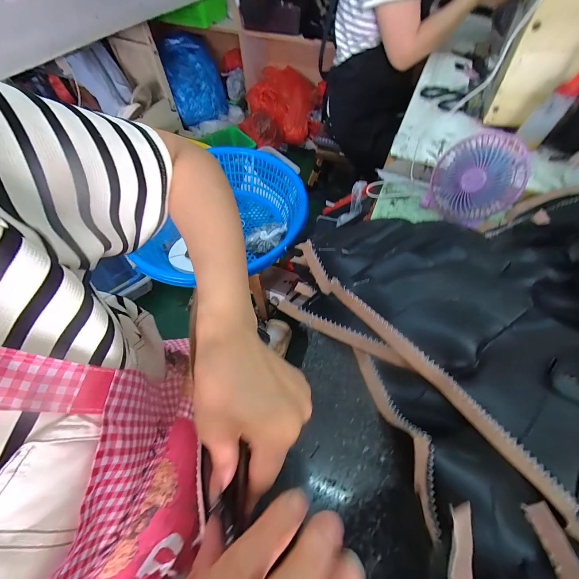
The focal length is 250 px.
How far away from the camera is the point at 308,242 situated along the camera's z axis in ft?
1.172

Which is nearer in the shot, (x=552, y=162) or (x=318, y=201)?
(x=552, y=162)

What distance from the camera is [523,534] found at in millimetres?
207

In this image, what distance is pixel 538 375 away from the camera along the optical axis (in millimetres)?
235

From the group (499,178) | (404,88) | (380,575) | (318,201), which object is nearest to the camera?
(380,575)

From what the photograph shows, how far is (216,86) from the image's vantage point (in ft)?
4.922

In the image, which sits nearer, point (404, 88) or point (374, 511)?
point (374, 511)

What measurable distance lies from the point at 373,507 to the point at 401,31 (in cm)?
110.7

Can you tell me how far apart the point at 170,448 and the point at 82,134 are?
12.15 inches

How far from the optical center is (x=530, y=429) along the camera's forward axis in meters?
0.231

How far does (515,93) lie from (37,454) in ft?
2.916

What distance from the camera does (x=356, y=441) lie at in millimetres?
264

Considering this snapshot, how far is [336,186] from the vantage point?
157.4 centimetres

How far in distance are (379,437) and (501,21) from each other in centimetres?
146.0

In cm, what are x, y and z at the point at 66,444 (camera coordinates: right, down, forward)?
(-14.1, 9.8, 15.7)

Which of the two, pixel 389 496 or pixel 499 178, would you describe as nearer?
pixel 389 496

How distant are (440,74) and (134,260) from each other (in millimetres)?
1058

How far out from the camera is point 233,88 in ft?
5.235

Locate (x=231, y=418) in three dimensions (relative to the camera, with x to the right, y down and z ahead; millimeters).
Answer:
(-35, 78, 151)

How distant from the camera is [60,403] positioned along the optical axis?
154 mm

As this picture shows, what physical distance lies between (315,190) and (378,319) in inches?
42.87

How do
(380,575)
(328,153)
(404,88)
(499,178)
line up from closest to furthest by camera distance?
(380,575)
(499,178)
(404,88)
(328,153)

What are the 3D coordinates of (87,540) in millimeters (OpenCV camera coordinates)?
(-134, 166, 165)
